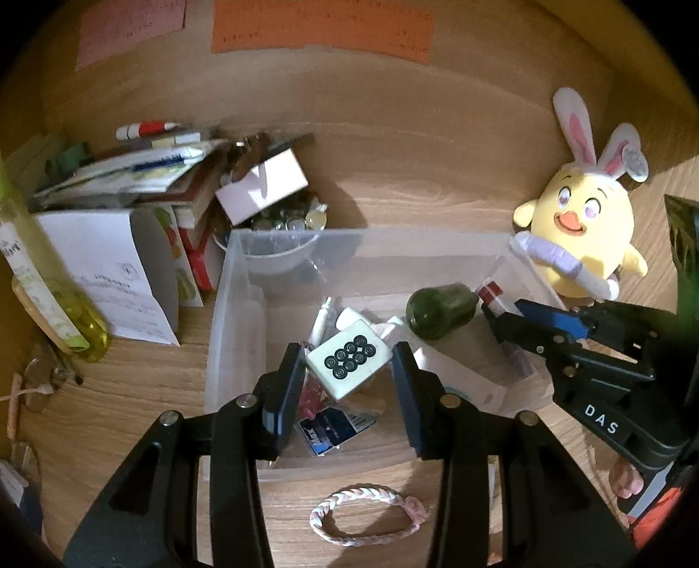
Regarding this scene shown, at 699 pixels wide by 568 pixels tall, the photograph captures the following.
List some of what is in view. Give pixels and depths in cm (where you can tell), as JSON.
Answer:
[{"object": "small cardboard box", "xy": [262, 184], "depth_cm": 19.6}, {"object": "dark green bottle", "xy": [441, 308], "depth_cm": 18.7}, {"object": "clear plastic bin", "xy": [236, 306]}, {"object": "pale mahjong-tile block", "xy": [347, 361], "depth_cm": 11.3}, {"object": "braided bracelet", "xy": [367, 511]}, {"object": "yellow-green bottle", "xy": [53, 280]}]

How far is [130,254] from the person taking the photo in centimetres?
12.3

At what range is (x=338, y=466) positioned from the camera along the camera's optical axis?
92 mm

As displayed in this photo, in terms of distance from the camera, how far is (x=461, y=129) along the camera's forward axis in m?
0.248

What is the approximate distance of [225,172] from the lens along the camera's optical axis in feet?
0.686

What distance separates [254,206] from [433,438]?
0.202 meters

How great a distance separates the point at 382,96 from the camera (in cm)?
21.7

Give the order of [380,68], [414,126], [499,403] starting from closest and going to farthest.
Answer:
[499,403], [380,68], [414,126]

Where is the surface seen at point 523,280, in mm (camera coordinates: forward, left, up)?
(217, -166, 2)

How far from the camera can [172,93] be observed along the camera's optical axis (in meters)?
0.169

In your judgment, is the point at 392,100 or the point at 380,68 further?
the point at 392,100

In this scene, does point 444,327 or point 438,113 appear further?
point 438,113

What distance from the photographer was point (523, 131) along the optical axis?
24.7 centimetres

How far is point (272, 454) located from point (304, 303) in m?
0.176

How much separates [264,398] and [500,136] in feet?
1.148

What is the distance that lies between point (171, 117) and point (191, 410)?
26.9cm

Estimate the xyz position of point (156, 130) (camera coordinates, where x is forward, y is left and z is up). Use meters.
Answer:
(0.177, 0.185, 0.146)

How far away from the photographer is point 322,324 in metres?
0.211
